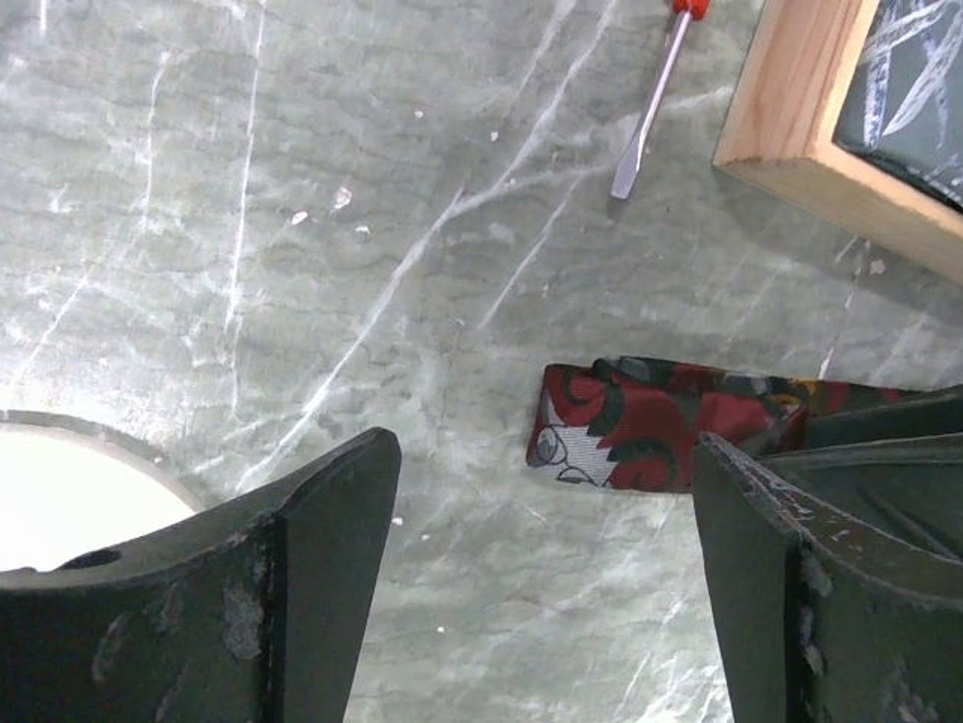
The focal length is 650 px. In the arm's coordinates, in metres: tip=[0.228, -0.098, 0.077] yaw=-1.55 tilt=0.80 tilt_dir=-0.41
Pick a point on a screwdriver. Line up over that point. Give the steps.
Screwdriver: pixel (625, 181)
Going straight down, the gripper lands at: (466, 385)
Offset right in the picture ≈ 0.046 m
Offset up in the picture ≈ 0.064 m
Picture right, in the arm's axes = (cos(yaw), sin(yaw)) = (cos(-1.55), sin(-1.55)) = (0.021, -1.000)
Picture up, in the arm's axes = (-sin(yaw), cos(yaw)) = (1.000, 0.021)
Move = offset right × picture right + offset up × picture up = 0.046 × (0.021, -1.000) + 0.064 × (1.000, 0.021) = (0.065, -0.045) m
New position = tip + move = (0.228, -0.098) + (0.065, -0.045) = (0.293, -0.143) m
Distance to move = √(0.065² + (-0.045)²) = 0.079 m
Lined up before moving (within 0.02 m)? 0.079 ≥ 0.02, so no
